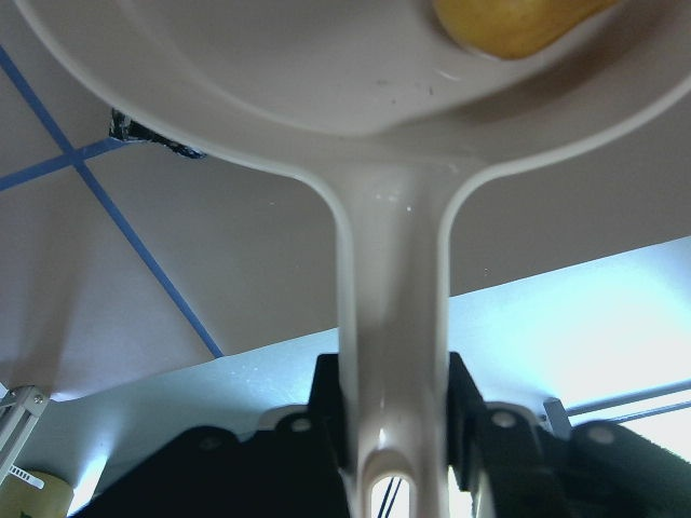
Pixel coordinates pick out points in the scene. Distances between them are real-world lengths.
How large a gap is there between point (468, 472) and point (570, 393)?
1.62m

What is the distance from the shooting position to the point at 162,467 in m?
0.10

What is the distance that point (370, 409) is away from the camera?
0.14 metres

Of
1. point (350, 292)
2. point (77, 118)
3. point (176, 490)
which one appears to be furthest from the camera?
point (77, 118)

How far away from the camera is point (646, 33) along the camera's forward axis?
0.582ft

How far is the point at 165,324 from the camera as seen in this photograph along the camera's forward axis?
49.1 centimetres

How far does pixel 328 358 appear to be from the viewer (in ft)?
0.48

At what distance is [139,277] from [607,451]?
43.6 cm

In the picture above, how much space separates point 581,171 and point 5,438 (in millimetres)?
589

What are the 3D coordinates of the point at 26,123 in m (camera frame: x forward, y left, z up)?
(0.374, 0.244, 0.100)

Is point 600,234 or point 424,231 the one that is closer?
point 424,231

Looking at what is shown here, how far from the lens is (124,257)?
44.4 cm

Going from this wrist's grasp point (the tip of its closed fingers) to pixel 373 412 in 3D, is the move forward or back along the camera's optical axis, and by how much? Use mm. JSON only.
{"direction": "back", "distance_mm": 19}

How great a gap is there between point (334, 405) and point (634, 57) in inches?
6.26

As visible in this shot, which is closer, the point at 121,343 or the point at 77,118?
the point at 77,118

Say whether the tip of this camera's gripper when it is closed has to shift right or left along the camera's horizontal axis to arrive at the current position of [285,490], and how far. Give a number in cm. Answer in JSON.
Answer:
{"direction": "left", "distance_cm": 2.2}

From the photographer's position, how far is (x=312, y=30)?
0.616ft

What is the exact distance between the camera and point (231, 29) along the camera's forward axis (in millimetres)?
184

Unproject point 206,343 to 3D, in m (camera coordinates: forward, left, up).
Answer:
(0.505, 0.147, -0.086)

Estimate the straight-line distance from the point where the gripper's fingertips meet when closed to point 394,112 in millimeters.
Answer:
101

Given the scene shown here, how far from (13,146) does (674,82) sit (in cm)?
42.7

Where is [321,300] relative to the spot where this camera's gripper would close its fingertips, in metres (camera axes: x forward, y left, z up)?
(0.313, 0.042, -0.002)

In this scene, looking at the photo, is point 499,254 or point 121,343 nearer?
point 499,254

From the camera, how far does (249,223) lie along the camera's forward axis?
426mm

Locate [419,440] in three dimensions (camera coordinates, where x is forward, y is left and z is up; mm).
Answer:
(140, -18, -51)

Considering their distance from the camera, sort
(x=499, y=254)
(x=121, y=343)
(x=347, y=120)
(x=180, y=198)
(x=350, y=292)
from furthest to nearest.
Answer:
1. (x=121, y=343)
2. (x=499, y=254)
3. (x=180, y=198)
4. (x=347, y=120)
5. (x=350, y=292)

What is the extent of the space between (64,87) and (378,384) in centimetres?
34.3
